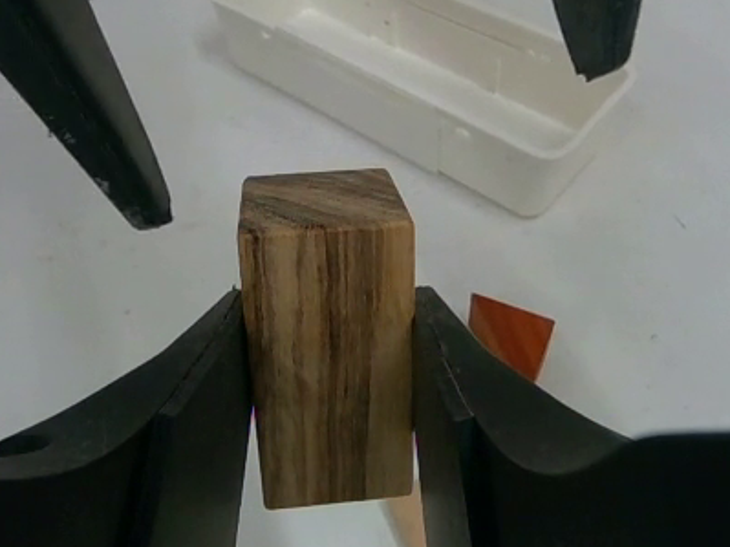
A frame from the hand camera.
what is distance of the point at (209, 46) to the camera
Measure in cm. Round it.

About 53 centimeters.

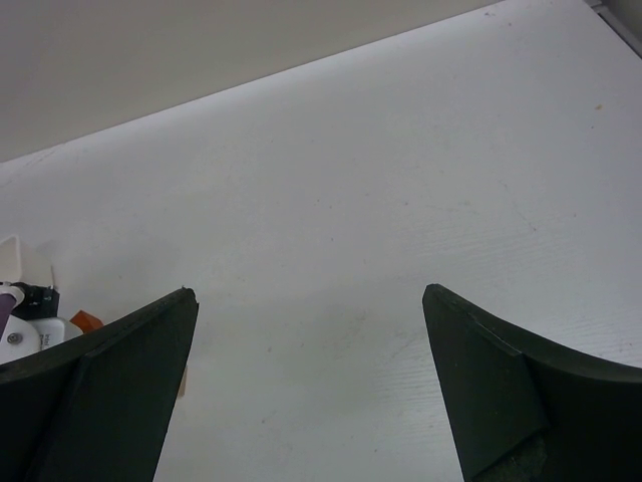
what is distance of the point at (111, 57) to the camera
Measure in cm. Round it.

About 59 centimeters.

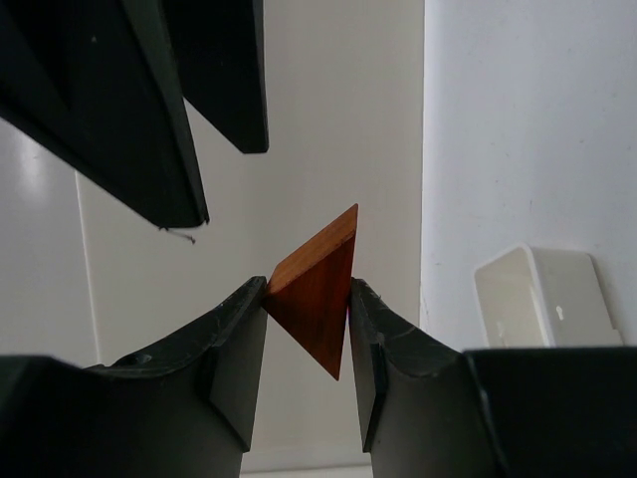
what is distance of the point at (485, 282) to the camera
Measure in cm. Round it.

About 39 centimeters.

